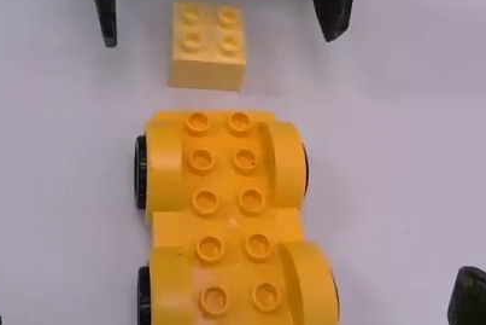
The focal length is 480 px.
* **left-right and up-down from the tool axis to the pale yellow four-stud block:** Left 6 millimeters, up 12 millimeters
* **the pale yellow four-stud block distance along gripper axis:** 127 millimeters
